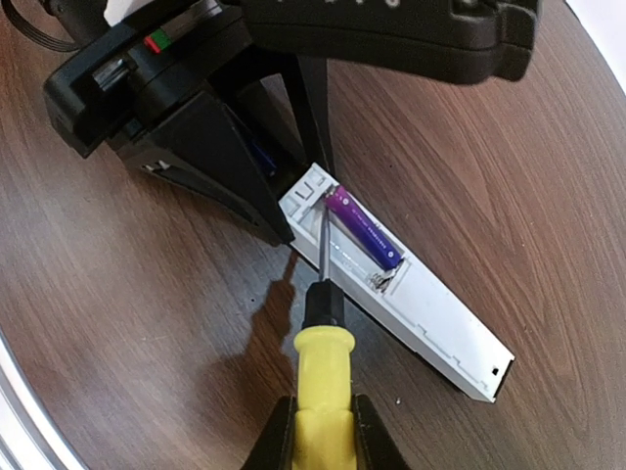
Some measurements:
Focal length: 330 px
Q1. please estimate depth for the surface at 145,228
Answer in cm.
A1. Maybe 13.8 cm.

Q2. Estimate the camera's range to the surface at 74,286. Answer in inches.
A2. Roughly 4.9 in from the viewpoint.

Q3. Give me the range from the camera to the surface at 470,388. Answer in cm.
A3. The surface at 470,388 sits about 14.4 cm away.

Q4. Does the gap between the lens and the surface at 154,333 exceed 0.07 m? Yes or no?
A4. yes

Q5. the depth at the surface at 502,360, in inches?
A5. Roughly 5.9 in from the viewpoint.

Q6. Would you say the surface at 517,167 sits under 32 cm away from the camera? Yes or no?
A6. yes

